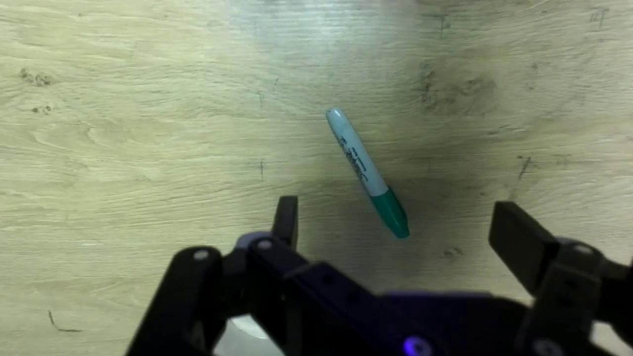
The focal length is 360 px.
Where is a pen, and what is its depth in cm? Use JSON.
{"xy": [368, 173], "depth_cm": 32.3}
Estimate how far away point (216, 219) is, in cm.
35.5
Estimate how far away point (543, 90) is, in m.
0.310
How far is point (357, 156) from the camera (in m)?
0.319
